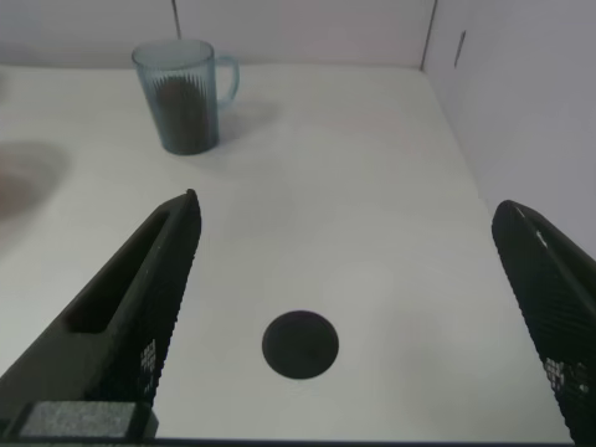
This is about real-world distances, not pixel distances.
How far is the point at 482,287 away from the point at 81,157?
46.0cm

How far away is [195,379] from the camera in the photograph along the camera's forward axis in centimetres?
29.3

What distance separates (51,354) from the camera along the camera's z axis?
7.3 cm

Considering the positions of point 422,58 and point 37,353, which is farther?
point 422,58

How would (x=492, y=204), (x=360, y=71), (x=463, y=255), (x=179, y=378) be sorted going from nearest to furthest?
1. (x=179, y=378)
2. (x=463, y=255)
3. (x=492, y=204)
4. (x=360, y=71)

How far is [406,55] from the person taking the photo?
0.676 m

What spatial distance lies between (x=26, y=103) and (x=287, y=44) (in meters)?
0.393

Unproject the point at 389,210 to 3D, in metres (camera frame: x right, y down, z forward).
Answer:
(0.097, -0.014, 0.426)

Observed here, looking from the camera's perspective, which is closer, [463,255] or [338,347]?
[338,347]

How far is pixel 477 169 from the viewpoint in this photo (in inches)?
18.29

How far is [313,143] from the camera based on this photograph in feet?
1.684

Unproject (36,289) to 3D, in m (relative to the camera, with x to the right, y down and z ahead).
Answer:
(-0.219, 0.056, 0.345)

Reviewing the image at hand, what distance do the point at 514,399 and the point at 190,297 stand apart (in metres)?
0.264

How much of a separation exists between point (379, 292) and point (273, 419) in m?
0.137

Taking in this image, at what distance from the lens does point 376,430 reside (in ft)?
0.881

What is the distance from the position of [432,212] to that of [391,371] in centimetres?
19.1

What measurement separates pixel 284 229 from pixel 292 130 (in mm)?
183

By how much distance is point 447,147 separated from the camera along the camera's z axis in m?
0.517

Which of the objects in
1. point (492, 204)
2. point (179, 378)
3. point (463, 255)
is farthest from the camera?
point (492, 204)

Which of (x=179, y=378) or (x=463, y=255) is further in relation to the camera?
(x=463, y=255)

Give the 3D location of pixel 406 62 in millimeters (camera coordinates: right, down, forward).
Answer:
(187, -275, 683)

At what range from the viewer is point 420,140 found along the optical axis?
0.525 meters

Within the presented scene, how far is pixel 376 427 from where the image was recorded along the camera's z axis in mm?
269
